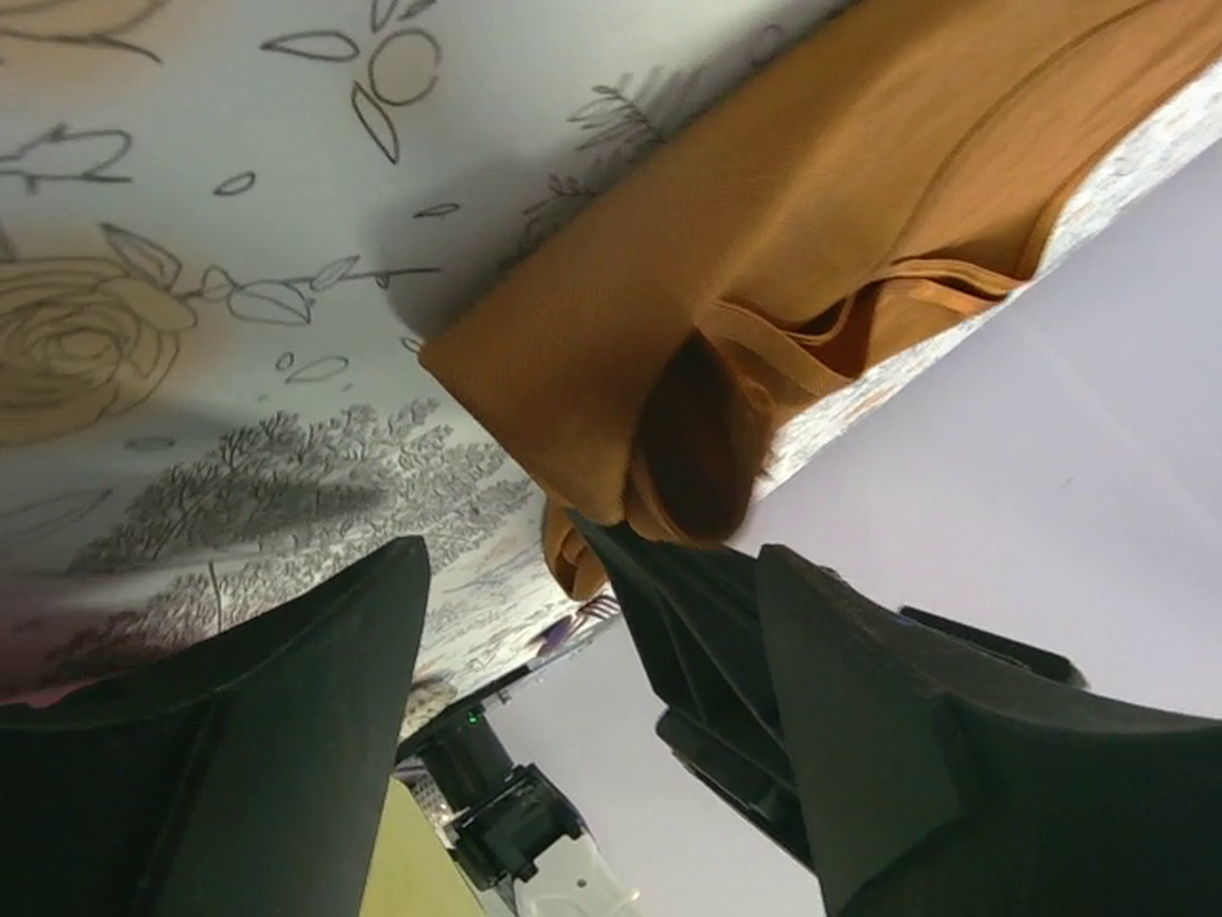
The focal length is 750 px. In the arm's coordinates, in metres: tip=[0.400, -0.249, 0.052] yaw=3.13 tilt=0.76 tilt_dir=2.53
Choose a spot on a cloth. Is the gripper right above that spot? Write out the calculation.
Cloth: pixel (875, 190)
Where the gripper would land: (491, 430)
Gap right in the image ≈ 0.097 m
Gap up in the image ≈ 0.012 m
Image right, in the arm's axes = (cos(yaw), sin(yaw)) = (cos(3.13), sin(3.13)) = (-1.000, 0.012)
Image up, in the arm's axes = (-sin(yaw), cos(yaw)) = (-0.012, -1.000)
Move = gap right × image right + gap up × image up = 0.097 × (-1.000, 0.012) + 0.012 × (-0.012, -1.000) = (-0.097, -0.011) m
New position = tip + move = (0.400, -0.249) + (-0.097, -0.011) = (0.303, -0.260) m
Distance to move = √((-0.097)² + (-0.011)²) = 0.098 m
Lined up (within 0.02 m)? 0.098 ≥ 0.02, so no
